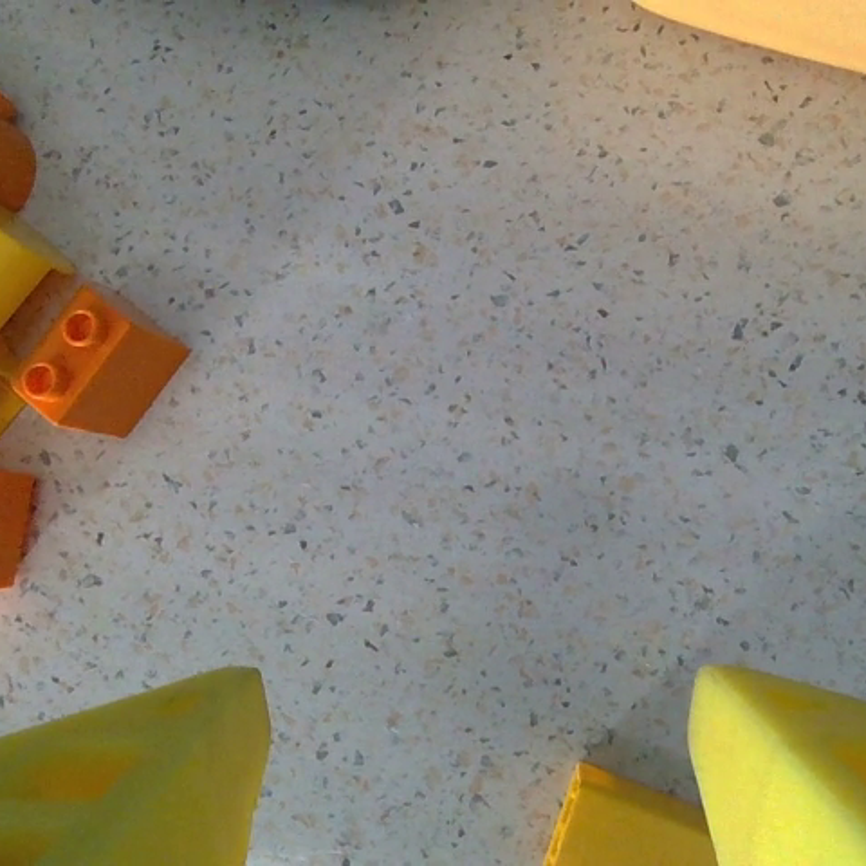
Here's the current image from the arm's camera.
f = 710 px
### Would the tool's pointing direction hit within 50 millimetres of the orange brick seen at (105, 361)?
nope

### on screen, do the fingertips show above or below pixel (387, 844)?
above

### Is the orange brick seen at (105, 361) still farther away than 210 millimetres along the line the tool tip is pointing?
nope

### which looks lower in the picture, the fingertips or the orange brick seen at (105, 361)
the fingertips

